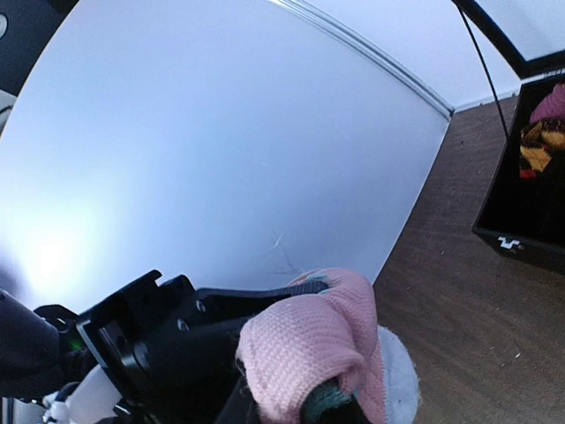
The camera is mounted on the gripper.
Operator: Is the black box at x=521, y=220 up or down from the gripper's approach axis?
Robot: down
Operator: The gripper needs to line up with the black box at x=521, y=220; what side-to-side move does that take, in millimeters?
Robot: right: 298 millimeters
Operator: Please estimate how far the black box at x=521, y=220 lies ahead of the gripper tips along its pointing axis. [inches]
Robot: ~8.3 inches
